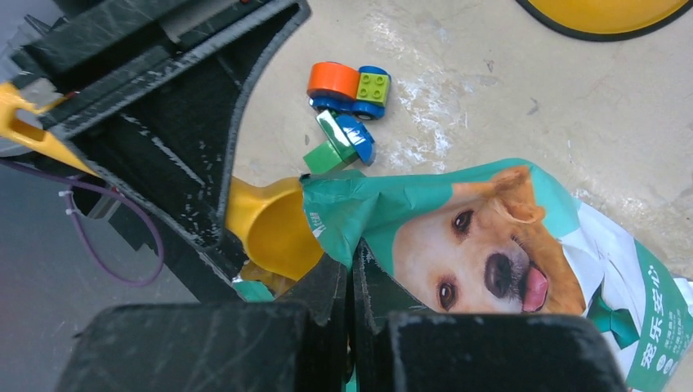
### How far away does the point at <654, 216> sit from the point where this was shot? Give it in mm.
About 369 mm.

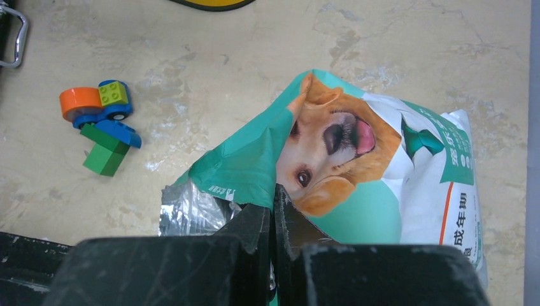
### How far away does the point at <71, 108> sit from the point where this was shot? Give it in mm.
About 398 mm.

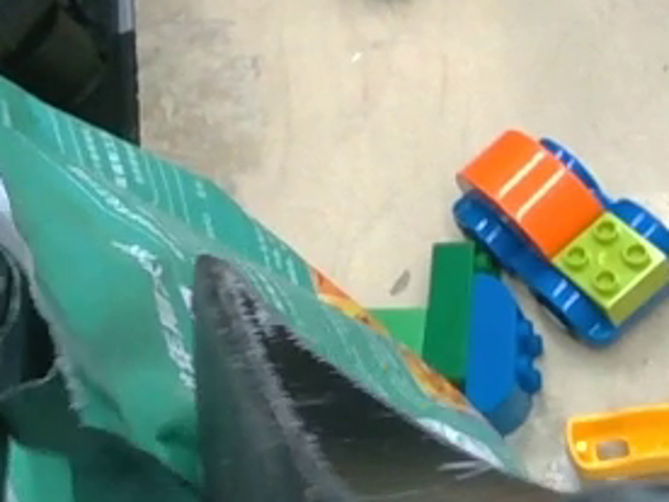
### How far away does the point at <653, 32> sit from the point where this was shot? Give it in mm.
About 545 mm.

